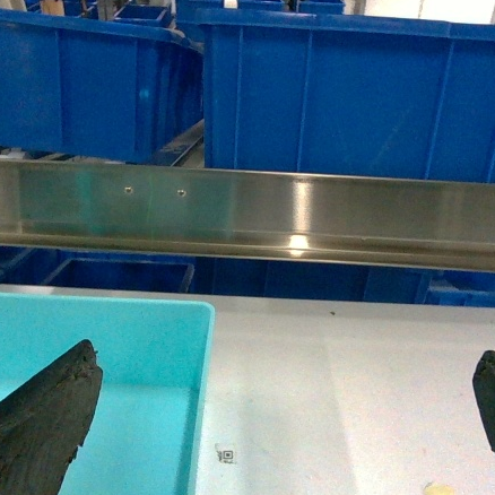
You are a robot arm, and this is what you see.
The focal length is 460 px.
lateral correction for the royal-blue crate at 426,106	right
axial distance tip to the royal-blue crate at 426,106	38.3 cm
